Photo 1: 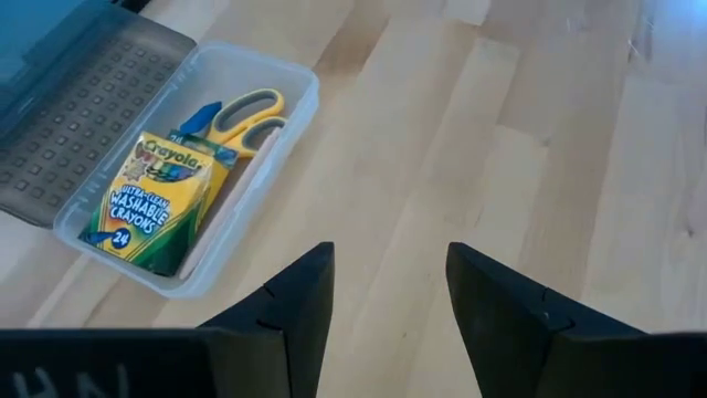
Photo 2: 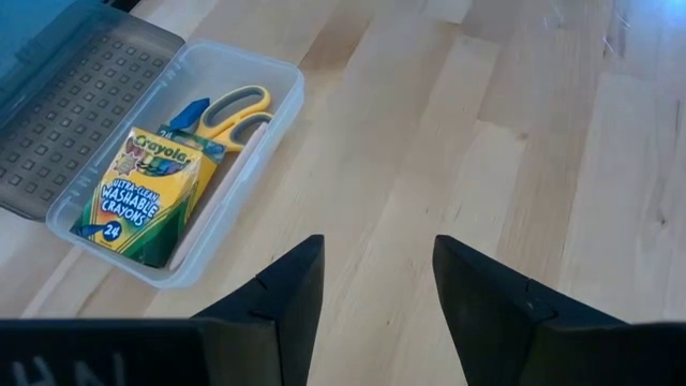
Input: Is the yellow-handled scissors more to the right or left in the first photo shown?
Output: left
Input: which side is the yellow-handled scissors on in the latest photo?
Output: left
